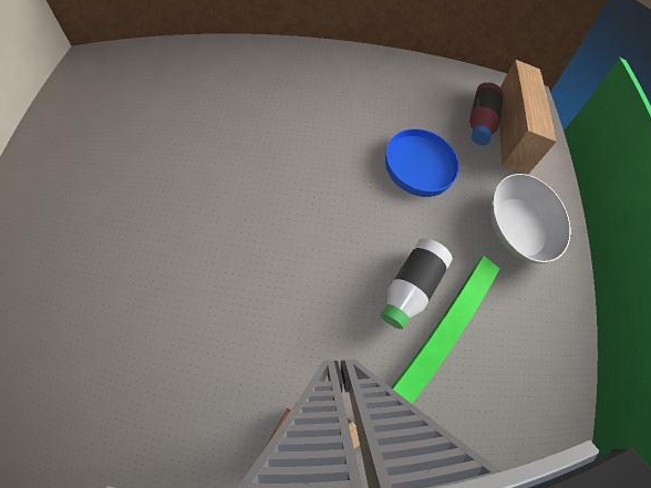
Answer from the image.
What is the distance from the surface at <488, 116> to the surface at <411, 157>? 144 mm.
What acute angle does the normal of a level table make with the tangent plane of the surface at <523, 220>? 90°.
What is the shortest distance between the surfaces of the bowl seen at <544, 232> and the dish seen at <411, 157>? 57 mm.
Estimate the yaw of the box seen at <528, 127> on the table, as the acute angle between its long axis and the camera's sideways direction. 76°.
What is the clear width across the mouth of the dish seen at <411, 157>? 103 mm.
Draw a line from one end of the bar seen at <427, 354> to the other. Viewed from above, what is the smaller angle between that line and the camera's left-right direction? 51°.
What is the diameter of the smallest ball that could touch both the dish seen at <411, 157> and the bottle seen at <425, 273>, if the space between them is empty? 76 mm.
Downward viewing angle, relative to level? 68°.
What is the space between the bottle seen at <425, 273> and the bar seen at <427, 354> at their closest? 28 mm.
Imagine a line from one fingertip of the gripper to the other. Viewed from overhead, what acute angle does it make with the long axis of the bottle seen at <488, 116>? 62°.
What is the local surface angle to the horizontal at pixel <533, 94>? 0°.
